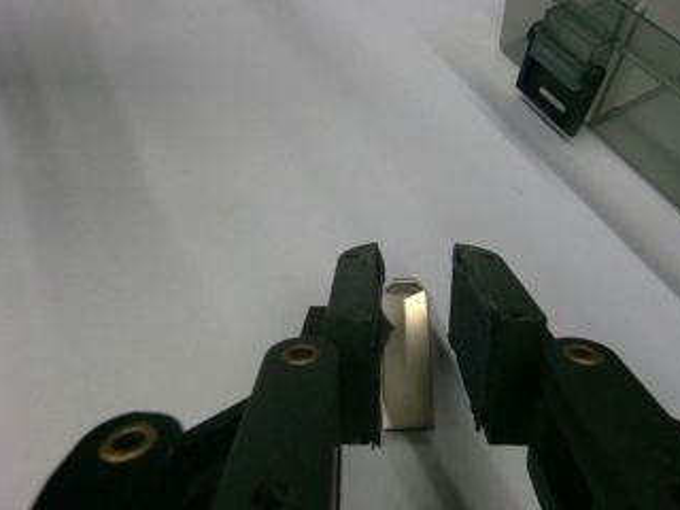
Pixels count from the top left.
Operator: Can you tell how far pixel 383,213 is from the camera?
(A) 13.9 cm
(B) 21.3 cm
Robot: (A) 13.9 cm
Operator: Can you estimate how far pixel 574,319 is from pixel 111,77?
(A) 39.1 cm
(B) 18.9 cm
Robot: (B) 18.9 cm
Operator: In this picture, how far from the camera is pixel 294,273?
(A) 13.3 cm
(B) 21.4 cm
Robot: (A) 13.3 cm
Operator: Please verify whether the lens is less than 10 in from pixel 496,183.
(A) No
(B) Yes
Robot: (B) Yes
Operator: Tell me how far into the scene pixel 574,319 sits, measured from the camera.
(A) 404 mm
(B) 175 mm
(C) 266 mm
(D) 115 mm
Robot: (D) 115 mm
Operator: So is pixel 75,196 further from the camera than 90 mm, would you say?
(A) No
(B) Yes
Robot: (B) Yes
